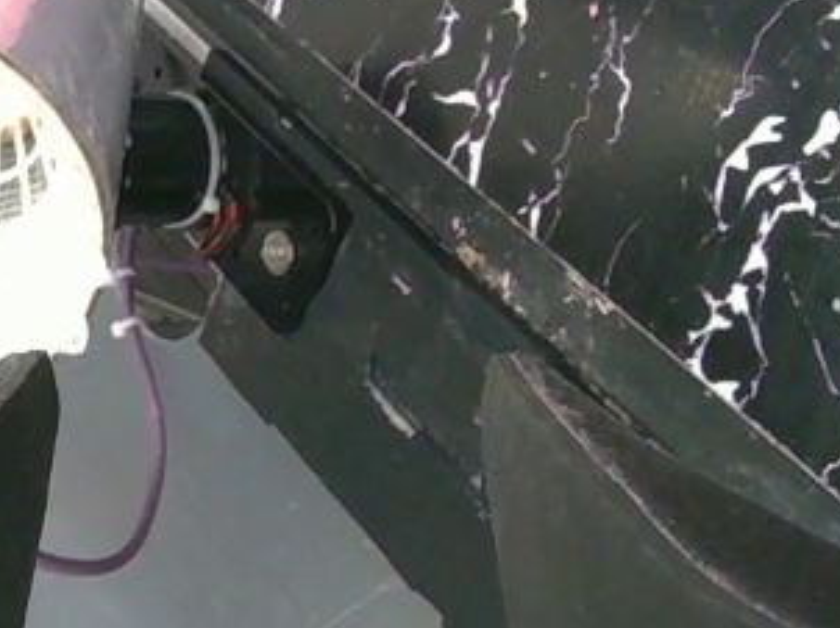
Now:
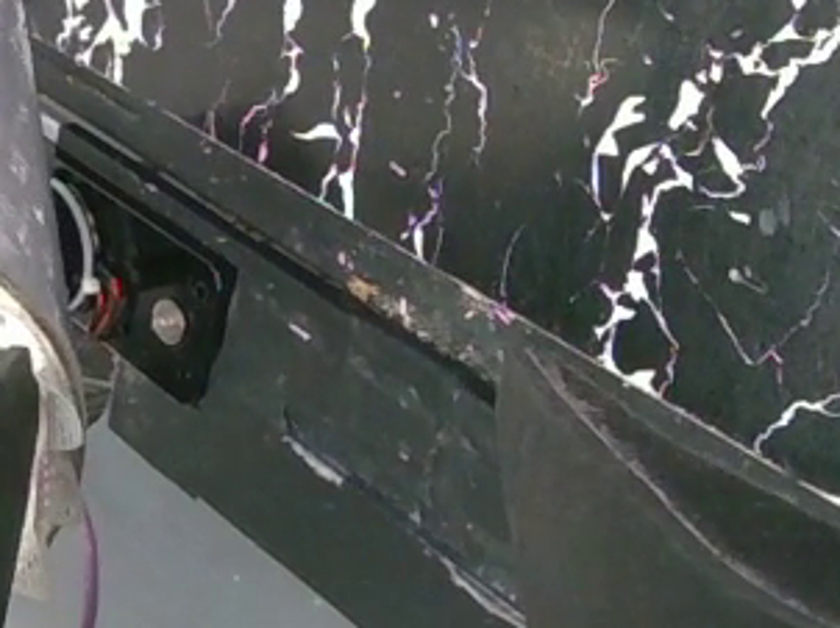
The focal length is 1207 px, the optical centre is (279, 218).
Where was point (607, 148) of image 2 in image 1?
[738, 162]
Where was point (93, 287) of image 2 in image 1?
[212, 206]
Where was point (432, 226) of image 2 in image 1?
[551, 206]
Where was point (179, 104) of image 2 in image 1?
[329, 48]
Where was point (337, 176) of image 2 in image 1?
[469, 143]
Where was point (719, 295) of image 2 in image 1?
[818, 322]
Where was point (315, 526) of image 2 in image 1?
[379, 472]
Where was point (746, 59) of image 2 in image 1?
out of view
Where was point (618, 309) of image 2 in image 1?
[716, 318]
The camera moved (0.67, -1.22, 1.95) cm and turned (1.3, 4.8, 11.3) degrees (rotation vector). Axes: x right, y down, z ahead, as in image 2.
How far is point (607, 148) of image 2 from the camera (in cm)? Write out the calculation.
Same point in image 1: (738, 162)
Lens distortion: small
Without the rotation = (738, 162) rotated by (-1.3, -4.8, -11.3) degrees = (609, 114)
Parallax in y = 114 - 148 = -34 px
Pixels from centre = 114 - 218 = -104 px
Depth = (focal length * move down - pixels from centre * move ahead) / parallax = (1207 * (-1.22) - (-104) * 1.95) / (-34) = (-1472.54 - (-202.8)) / (-34) = -1269.74 / (-34) = 37.3 cm
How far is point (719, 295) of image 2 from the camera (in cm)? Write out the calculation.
Same point in image 1: (818, 322)
Lens distortion: small
Without the rotation = (818, 322) rotated by (-1.3, -4.8, -11.3) degrees = (714, 251)
Parallax in y = 251 - 295 = -44 px
Pixels from centre = 251 - 218 = 33 px
Depth = (focal length * move down - pixels from centre * move ahead) / parallax = (1207 * (-1.22) - 33 * 1.95) / (-44) = (-1472.54 - 64.35) / (-44) = -1536.89 / (-44) = 34.9 cm
